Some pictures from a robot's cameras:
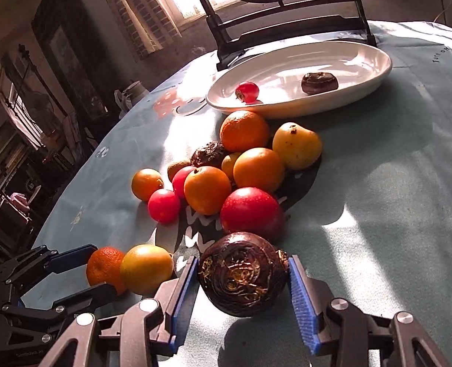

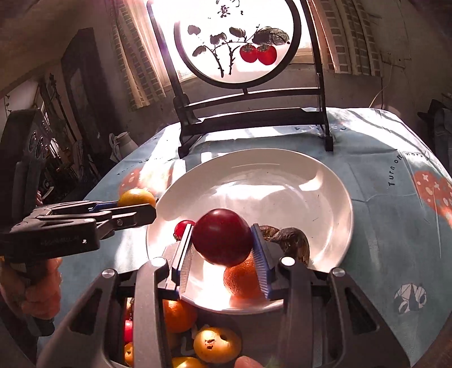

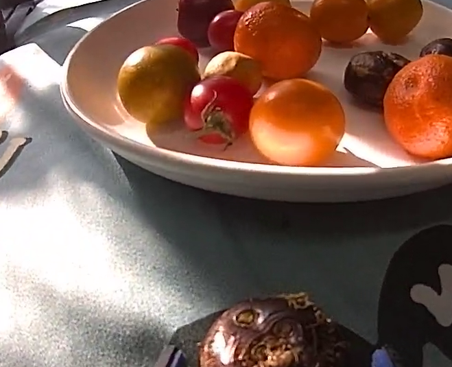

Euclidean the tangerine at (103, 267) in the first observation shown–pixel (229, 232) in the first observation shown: 11 centimetres.
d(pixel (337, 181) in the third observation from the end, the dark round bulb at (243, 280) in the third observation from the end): 10 centimetres.
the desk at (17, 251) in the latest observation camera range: 16 centimetres.
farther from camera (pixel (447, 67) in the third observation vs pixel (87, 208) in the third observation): Pixel (87, 208) in the third observation.
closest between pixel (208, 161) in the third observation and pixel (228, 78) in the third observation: Pixel (208, 161) in the third observation.
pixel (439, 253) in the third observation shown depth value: 14 centimetres.
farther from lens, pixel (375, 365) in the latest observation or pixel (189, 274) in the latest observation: Pixel (189, 274) in the latest observation.
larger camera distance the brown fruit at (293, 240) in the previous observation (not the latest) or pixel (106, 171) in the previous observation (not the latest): Pixel (106, 171) in the previous observation (not the latest).
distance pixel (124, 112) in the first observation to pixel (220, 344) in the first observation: 129 centimetres.
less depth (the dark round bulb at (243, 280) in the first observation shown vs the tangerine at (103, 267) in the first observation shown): The dark round bulb.
